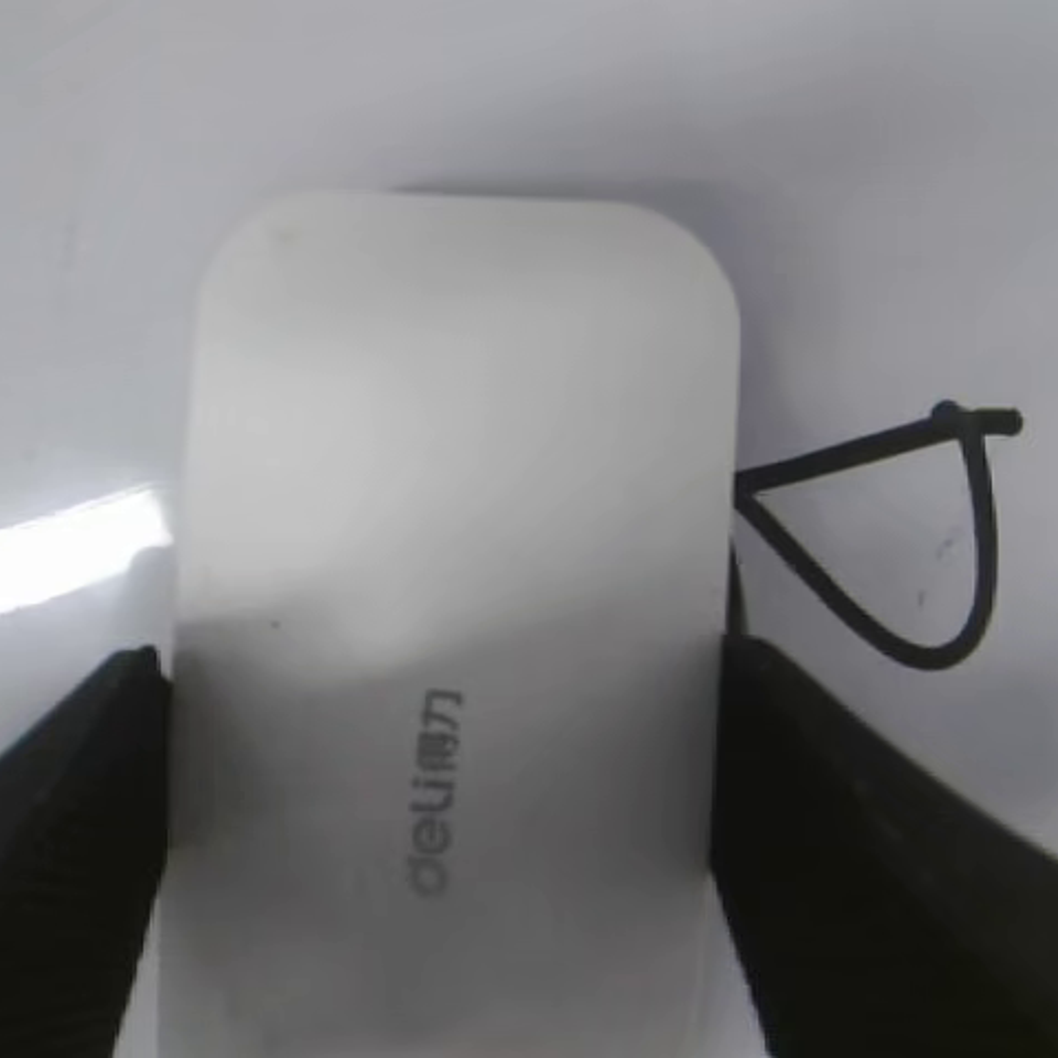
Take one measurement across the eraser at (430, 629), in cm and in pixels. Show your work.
Real span ~ 5.6 cm
Edges: (176, 622), (718, 638)
Span in pixels = sqrt((718 - 176)**2 + (638 - 622)**2) = 542 px
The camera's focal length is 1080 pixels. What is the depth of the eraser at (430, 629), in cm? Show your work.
Depth = focal length * real span / span in pixels = 1080 * 5.6 / 542 = 11.2 cm
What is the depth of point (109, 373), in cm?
15.6
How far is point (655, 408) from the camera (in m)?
0.112
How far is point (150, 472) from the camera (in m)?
0.158
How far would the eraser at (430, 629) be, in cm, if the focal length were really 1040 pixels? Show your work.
Depth = focal length * real span / span in pixels = 1040 * 5.6 / 542 = 10.7 cm
